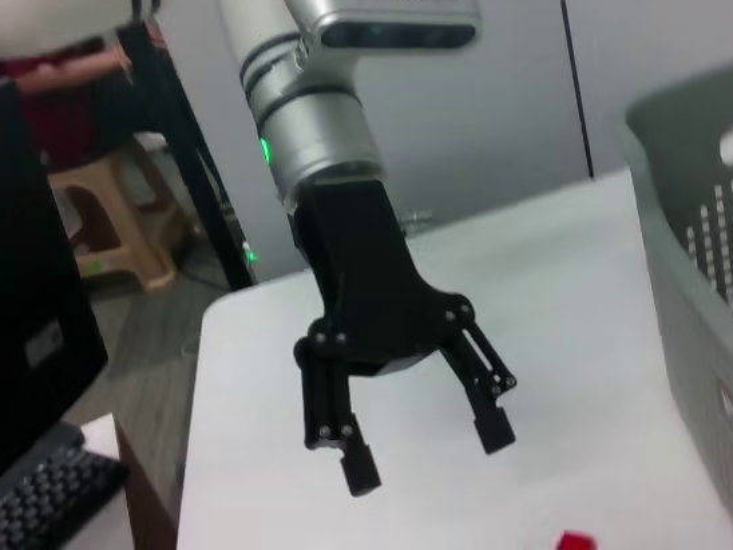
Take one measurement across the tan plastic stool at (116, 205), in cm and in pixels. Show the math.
True span ≈ 40.7 cm
Edge pixels: (97, 160), (153, 288)
Span in pixels = √((153 - 97)² + (288 - 160)²) = 140 px
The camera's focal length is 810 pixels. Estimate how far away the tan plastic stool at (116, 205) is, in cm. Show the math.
Distance = focal length × true span / span in pixels = 810 × 40.7 / 140 = 235.5 cm
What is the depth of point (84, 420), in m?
1.934
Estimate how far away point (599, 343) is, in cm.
57.4
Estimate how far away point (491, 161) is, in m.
0.871
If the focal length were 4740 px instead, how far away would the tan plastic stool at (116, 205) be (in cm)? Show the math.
Distance = focal length × true span / span in pixels = 4740 × 40.7 / 140 = 1378.0 cm
